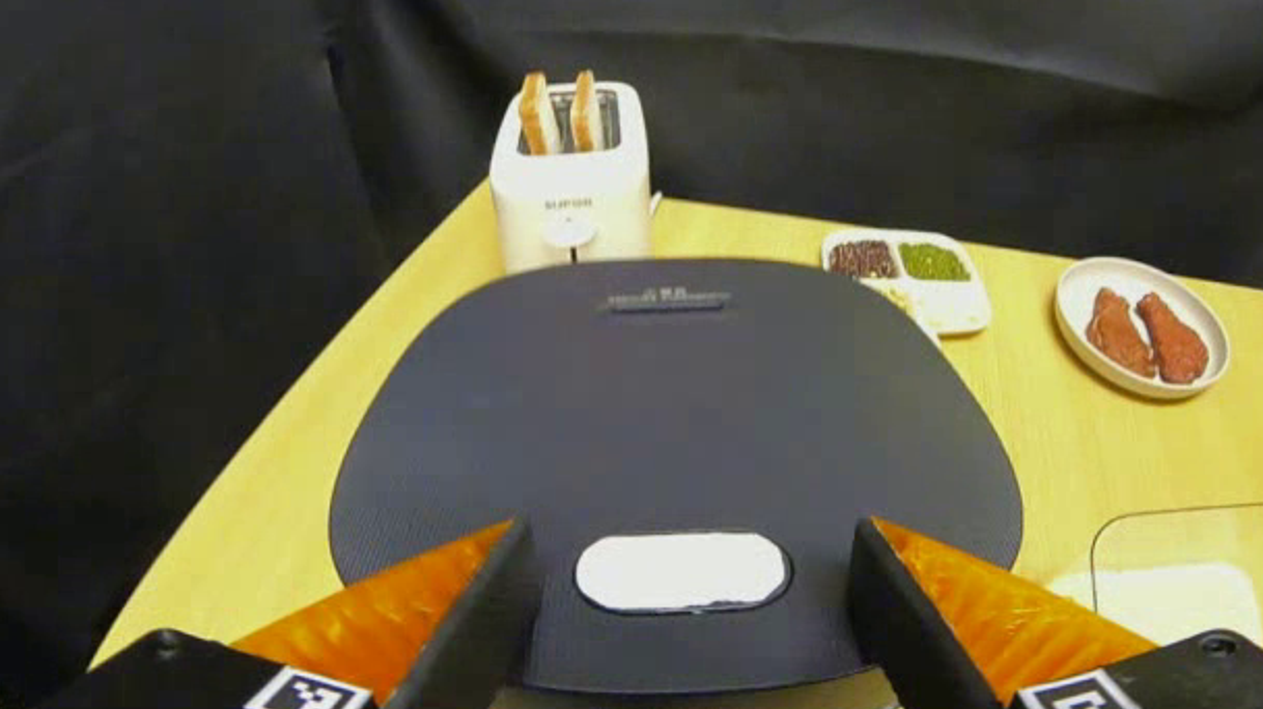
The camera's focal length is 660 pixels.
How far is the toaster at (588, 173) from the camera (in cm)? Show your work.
Physical size ≈ 11.5 cm
Edge pixels: (489, 185), (648, 166)
Size in pixels = sqrt((648 - 489)^2 + (185 - 166)^2) = 160 px
Depth = focal length * physical size / size in pixels = 660 * 11.5 / 160 = 47.4 cm
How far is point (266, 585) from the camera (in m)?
0.304
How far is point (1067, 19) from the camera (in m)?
0.622
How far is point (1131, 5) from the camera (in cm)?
59.6
